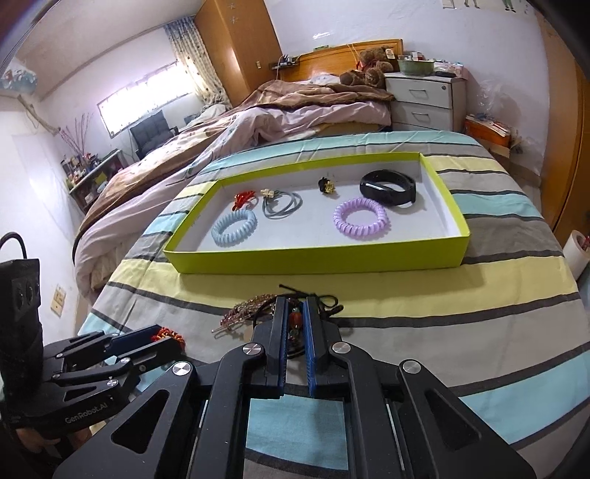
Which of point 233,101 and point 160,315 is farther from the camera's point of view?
point 233,101

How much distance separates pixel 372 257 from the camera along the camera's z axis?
156 mm

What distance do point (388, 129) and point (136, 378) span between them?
1467 mm

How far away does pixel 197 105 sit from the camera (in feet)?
7.630

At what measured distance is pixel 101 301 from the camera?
0.229m

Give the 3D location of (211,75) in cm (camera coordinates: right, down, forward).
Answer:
(-102.3, -215.5, 209.8)

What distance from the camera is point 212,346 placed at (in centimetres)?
15.9

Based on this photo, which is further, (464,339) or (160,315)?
(160,315)

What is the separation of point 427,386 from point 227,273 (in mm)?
188

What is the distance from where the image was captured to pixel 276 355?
0.250 ft

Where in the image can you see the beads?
[294,320]

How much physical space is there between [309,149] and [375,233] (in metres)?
0.254

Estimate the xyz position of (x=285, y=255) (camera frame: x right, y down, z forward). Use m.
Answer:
(-0.005, 0.006, 0.170)

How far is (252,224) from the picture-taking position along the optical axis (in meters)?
0.247

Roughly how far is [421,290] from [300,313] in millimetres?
94

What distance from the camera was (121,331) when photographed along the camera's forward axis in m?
0.189

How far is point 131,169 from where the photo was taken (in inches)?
53.62

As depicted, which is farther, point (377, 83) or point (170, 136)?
point (170, 136)
